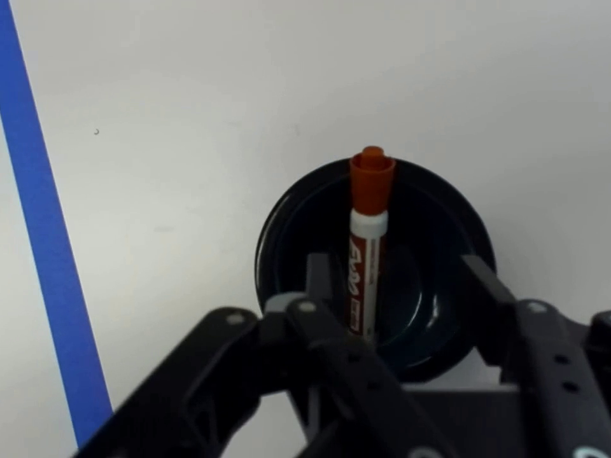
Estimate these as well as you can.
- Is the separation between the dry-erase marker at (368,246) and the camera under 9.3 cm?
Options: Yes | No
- No
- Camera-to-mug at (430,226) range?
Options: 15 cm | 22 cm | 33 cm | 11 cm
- 22 cm
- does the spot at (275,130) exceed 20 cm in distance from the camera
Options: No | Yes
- Yes
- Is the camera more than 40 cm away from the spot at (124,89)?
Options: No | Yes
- No
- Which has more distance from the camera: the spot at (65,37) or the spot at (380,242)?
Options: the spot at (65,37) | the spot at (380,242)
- the spot at (65,37)
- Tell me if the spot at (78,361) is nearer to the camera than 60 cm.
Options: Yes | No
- Yes
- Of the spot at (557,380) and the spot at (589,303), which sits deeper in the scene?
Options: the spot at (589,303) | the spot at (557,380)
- the spot at (589,303)
